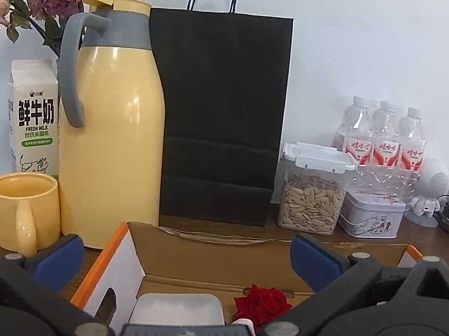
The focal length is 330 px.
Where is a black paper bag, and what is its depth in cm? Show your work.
Location: (221, 114)
Edges: (212, 221), (221, 12)
Span in pixels = sqrt((221 - 212)^2 + (221 - 12)^2) = 209 px
Physical span ≈ 32.7 cm
Distance = focal length * physical span / span in pixels = 330 * 32.7 / 209 = 51.6 cm
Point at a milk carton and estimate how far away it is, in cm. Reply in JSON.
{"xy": [34, 123], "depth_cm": 45.5}
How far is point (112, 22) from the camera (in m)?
0.350
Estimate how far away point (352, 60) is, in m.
0.536
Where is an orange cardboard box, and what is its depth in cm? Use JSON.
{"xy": [121, 249], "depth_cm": 29.2}
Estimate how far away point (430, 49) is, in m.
0.504
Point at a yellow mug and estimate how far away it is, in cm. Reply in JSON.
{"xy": [25, 210], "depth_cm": 32.5}
